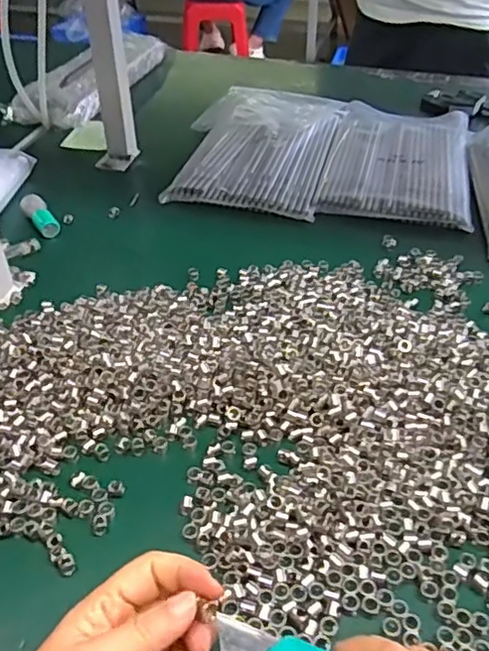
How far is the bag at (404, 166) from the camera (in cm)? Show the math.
Opposite edges: (319, 187), (470, 186)
Actual span ~ 20.3 cm
Span in pixels = sqrt((470 - 319)**2 + (187 - 186)**2) = 151 px
Focal length ~ 610 px
Distance from the camera = focal length * actual span / span in pixels = 610 * 20.3 / 151 = 82.0 cm
